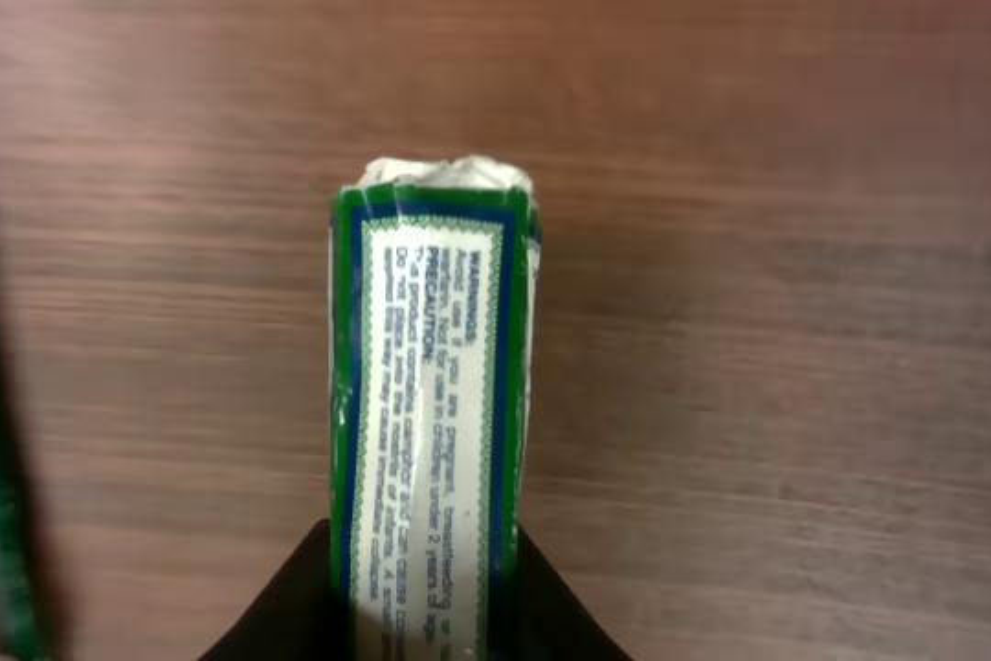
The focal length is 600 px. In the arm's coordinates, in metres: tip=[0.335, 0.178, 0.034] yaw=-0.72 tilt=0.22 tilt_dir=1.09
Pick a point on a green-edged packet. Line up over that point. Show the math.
Green-edged packet: pixel (430, 423)
Where the gripper would land: (418, 547)
Gap right in the picture ~ 0.003 m
Gap up in the picture ~ 0.029 m
Picture right, in the arm's axes = (cos(yaw), sin(yaw)) = (cos(-0.72), sin(-0.72)) = (0.752, -0.659)
Picture up, in the arm's axes = (-sin(yaw), cos(yaw)) = (0.659, 0.752)
Move = gap right * picture right + gap up * picture up = 0.003 * (0.752, -0.659) + 0.029 * (0.659, 0.752) = (0.021, 0.020) m
Target = tip + move = (0.335, 0.178) + (0.021, 0.020) = (0.356, 0.198) m
Distance to move = sqrt(0.021**2 + 0.020**2) = 0.029 m
Lined up already (within 0.02 m)? 0.029 >= 0.02, so no
